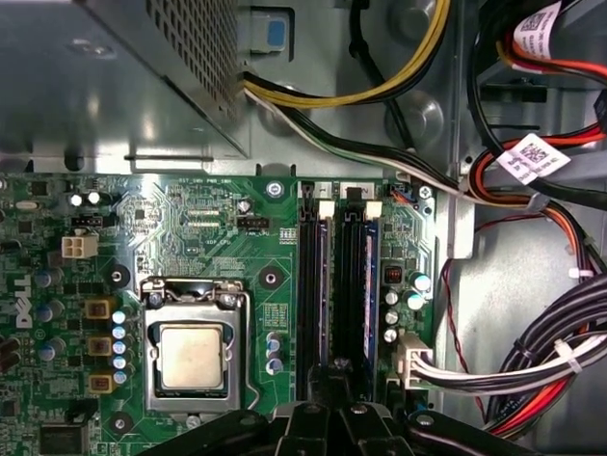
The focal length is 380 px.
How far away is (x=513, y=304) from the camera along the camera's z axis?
0.206 m

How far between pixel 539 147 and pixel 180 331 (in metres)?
0.163

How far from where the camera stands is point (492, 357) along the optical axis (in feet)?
0.681

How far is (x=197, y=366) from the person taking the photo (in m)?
0.184

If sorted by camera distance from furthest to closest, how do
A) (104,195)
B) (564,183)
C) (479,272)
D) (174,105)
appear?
(479,272), (104,195), (564,183), (174,105)

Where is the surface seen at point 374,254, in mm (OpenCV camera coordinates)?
(32, 12, 172)

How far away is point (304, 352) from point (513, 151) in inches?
4.78

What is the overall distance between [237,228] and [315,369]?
0.075 meters

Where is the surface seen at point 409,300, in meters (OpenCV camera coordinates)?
(0.051, 0.035, 0.182)

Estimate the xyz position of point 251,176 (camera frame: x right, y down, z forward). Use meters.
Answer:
(-0.025, -0.025, 0.185)

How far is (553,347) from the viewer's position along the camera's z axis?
0.462 ft

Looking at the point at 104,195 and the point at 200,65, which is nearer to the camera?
the point at 200,65

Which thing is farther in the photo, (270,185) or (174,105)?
(270,185)

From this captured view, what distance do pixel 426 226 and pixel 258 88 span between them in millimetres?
102

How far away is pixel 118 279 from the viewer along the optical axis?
0.186m

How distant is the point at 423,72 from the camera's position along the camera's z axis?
0.460 ft

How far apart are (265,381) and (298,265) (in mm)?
61

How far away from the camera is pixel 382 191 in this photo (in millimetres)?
187

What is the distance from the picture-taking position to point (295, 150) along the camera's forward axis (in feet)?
0.637

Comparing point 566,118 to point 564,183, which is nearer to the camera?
point 564,183

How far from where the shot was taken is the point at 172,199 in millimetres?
185

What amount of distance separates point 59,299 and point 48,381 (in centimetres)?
4.2

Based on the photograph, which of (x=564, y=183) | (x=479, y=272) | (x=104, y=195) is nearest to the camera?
(x=564, y=183)
